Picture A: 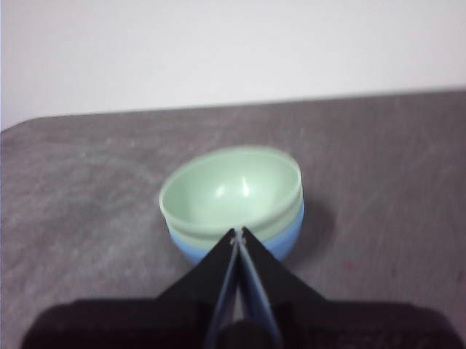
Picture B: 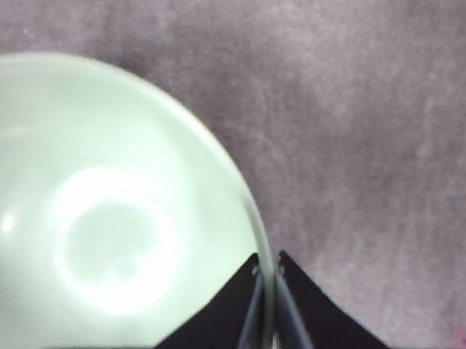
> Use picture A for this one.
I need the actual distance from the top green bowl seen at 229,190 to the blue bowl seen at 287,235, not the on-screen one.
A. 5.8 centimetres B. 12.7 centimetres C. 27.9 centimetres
B
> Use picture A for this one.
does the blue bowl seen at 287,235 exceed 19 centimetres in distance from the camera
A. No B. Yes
B
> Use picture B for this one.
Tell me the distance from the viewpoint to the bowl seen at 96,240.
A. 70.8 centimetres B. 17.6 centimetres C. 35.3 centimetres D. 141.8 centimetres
B
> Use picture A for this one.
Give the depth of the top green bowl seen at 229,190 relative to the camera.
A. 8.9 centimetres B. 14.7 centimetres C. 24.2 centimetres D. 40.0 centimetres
D
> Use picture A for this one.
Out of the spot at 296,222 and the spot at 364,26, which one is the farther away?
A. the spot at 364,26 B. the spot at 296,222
A
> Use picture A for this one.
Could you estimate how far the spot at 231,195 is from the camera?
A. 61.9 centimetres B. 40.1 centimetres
B
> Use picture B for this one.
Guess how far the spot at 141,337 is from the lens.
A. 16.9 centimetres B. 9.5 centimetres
A
